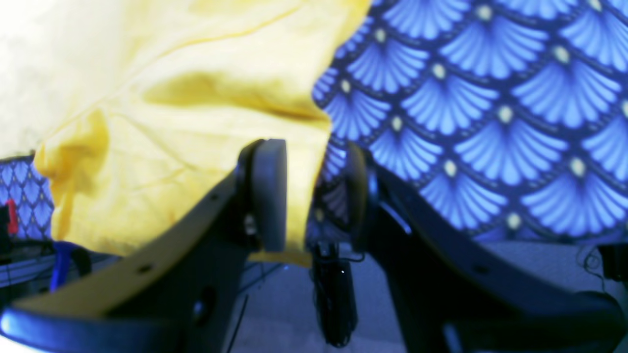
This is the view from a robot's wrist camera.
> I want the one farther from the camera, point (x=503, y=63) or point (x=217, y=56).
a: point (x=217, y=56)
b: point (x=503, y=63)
a
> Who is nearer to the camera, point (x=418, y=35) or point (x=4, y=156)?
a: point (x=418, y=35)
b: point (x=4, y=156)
a
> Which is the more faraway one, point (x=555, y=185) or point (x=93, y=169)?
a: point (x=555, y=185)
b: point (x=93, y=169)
b
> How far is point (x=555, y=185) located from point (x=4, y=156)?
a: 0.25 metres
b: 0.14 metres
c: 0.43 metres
c
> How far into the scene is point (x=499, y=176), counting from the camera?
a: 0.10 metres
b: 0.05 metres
a
